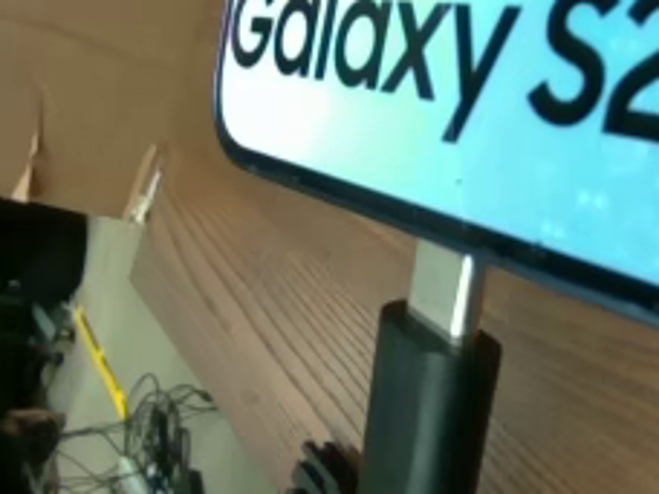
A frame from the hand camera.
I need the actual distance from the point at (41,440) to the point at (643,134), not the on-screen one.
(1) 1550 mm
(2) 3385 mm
(2) 3385 mm
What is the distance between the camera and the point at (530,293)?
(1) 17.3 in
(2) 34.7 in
(1) 17.3 in
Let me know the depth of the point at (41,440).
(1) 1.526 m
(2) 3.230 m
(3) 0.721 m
(2) 3.230 m
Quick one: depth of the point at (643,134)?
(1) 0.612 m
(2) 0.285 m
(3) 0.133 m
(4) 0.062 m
(4) 0.062 m
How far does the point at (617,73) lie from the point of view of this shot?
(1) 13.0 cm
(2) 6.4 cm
(2) 6.4 cm
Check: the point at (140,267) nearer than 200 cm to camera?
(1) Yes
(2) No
(1) Yes
